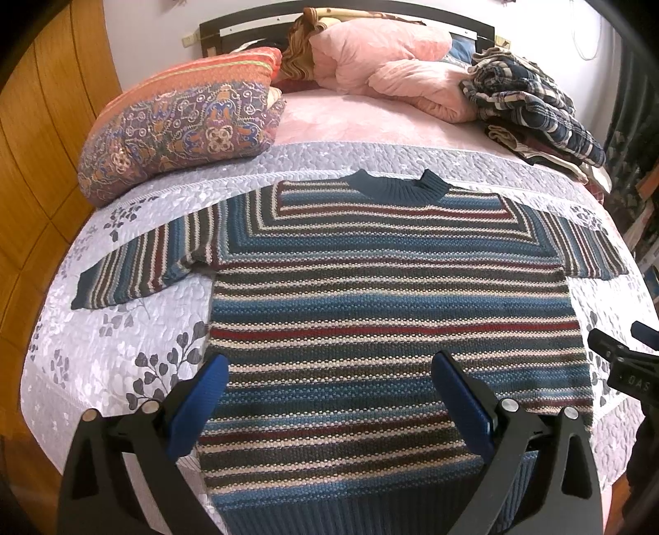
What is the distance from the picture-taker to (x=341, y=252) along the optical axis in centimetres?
32.9

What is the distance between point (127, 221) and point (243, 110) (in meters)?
0.343

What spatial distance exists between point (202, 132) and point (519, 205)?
660mm

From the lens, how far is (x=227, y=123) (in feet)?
1.350

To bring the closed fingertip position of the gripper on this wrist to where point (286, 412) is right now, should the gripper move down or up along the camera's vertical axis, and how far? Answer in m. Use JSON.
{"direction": "down", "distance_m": 0.093}

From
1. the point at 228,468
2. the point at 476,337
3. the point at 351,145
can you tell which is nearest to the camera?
the point at 228,468

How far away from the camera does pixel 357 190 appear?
1.312ft

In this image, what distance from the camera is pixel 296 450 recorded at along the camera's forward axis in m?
0.198

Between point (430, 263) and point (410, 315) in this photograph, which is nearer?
point (410, 315)

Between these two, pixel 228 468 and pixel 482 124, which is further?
pixel 482 124

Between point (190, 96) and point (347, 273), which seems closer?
point (347, 273)

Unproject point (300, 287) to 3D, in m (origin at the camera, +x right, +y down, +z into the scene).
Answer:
(-0.033, 0.009, 0.298)

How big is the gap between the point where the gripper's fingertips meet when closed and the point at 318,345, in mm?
131

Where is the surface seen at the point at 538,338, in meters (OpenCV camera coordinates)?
(0.271, 0.075, 0.239)

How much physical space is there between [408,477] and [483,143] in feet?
2.650

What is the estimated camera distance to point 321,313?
0.912 feet

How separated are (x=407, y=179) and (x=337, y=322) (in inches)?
12.96

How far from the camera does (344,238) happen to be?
1.128 feet

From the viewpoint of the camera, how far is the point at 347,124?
615 mm

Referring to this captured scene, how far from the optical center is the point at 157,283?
0.304 metres

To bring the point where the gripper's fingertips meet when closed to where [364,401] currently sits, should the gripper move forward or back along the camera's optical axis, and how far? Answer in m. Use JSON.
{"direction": "forward", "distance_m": 0.092}

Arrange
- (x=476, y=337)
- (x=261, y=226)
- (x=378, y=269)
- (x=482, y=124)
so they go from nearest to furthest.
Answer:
(x=476, y=337)
(x=378, y=269)
(x=261, y=226)
(x=482, y=124)

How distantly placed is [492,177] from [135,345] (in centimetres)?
73.8

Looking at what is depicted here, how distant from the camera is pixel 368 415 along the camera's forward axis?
0.215 metres

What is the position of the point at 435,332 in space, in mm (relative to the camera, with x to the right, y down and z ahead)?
(121, 58, 263)

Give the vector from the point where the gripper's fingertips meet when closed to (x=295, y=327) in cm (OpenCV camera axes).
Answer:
(-3.6, 1.6, 13.9)

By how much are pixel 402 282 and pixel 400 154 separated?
356 millimetres
